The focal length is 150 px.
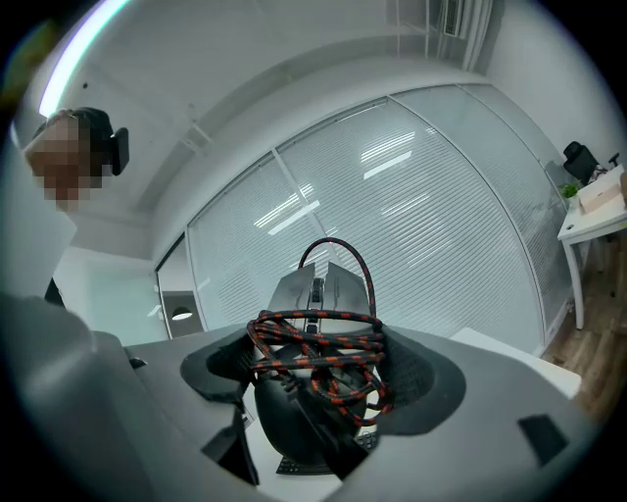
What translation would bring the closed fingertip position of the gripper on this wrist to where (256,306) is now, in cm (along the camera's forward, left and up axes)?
(77.9, 36.8, -30.4)

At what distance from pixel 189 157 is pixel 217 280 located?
6.401 ft

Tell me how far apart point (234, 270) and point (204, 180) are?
1.098m

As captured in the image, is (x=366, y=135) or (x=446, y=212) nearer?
(x=446, y=212)

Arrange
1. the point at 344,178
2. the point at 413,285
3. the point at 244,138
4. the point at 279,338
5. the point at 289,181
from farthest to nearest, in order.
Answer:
the point at 244,138 → the point at 289,181 → the point at 344,178 → the point at 413,285 → the point at 279,338

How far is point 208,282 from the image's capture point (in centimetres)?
103.8

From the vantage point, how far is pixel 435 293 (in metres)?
0.625

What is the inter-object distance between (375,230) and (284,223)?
0.564 meters

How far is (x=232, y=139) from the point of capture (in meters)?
1.284

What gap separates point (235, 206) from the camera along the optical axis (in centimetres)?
110.5

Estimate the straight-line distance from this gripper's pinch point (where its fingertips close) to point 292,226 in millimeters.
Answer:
853

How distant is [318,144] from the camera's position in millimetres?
1006

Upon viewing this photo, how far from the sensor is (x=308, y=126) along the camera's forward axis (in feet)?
3.325

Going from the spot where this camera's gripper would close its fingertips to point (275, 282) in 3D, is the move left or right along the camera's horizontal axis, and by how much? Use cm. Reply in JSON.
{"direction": "left", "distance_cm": 22.9}

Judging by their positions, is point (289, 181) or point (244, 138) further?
point (244, 138)

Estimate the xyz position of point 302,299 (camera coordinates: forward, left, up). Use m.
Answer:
(0.108, 0.009, -0.036)

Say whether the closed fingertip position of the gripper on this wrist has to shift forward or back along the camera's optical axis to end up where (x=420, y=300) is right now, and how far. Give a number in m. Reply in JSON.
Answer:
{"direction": "forward", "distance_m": 0.535}

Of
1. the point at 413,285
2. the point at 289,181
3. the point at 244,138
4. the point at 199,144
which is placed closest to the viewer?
the point at 413,285

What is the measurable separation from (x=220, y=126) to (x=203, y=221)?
1.405m

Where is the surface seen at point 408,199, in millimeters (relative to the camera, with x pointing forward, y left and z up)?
(753, -548, 302)

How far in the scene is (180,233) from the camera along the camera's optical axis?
4.017 feet

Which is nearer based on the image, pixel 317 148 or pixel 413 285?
pixel 413 285

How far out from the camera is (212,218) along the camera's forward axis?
3.826ft

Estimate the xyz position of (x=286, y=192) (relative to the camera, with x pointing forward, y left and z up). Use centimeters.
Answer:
(99.0, 19.5, 41.2)

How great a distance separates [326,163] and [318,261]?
690 mm

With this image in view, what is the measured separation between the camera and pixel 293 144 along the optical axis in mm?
1077

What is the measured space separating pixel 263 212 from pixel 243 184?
394mm
